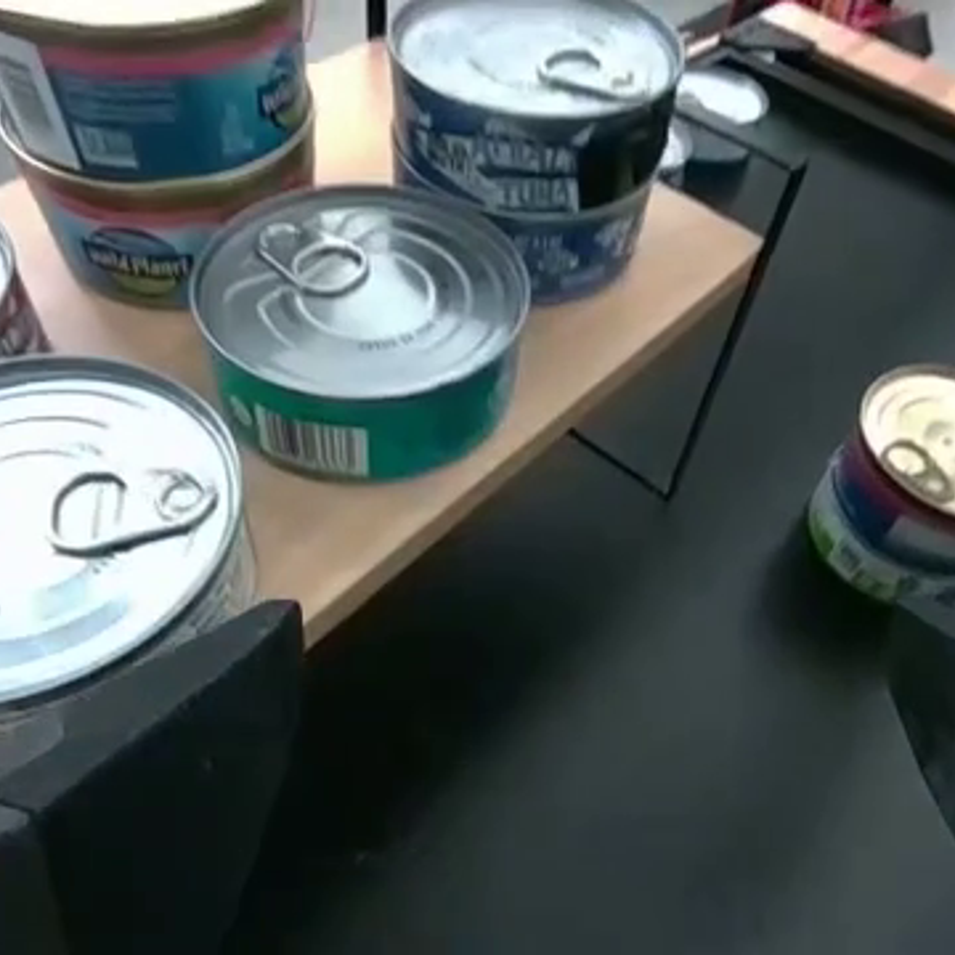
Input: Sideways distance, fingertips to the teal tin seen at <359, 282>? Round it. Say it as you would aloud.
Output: Left five centimetres
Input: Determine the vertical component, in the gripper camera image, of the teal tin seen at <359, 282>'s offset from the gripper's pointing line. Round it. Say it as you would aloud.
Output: Up three centimetres
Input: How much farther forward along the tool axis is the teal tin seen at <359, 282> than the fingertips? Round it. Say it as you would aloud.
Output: Thirteen centimetres
